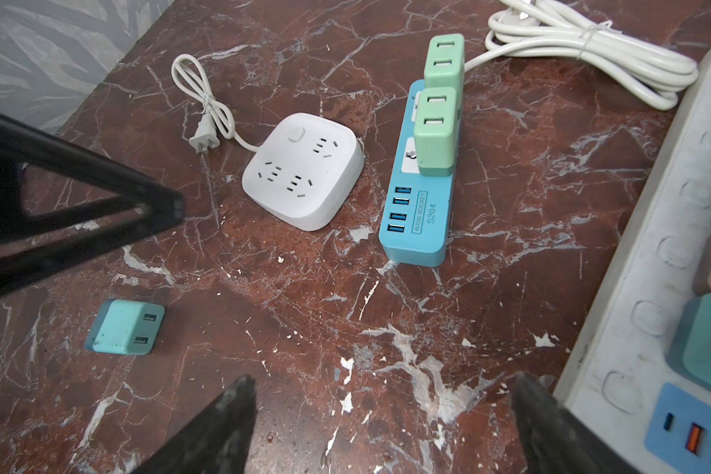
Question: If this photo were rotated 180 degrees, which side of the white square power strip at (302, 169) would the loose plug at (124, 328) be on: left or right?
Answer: right

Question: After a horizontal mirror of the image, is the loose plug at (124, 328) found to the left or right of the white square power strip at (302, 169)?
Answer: right

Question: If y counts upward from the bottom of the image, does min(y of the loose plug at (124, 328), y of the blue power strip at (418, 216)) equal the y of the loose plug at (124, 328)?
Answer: yes

